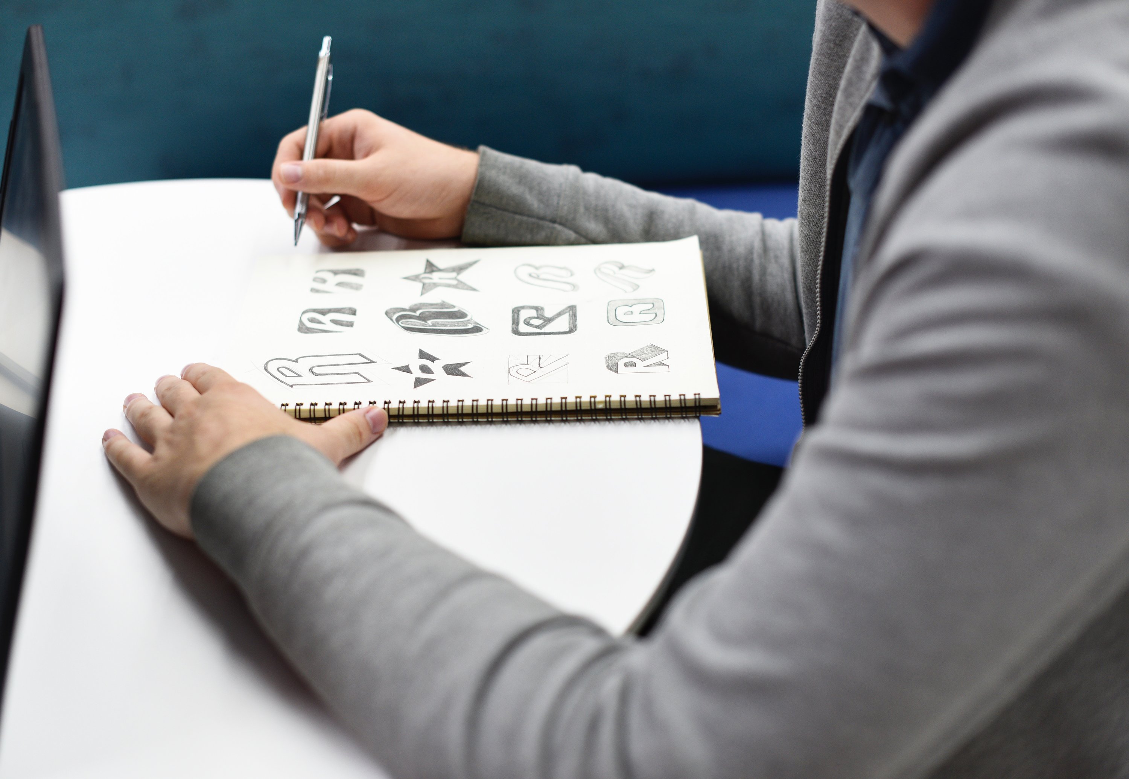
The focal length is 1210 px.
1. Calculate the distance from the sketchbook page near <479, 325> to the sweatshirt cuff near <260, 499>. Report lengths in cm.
20.2 centimetres
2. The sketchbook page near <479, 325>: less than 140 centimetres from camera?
yes
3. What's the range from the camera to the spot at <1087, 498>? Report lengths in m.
0.455 metres
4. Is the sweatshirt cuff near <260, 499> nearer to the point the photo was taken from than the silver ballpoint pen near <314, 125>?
yes
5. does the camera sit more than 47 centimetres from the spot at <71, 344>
yes
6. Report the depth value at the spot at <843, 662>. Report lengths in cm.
46.7 centimetres
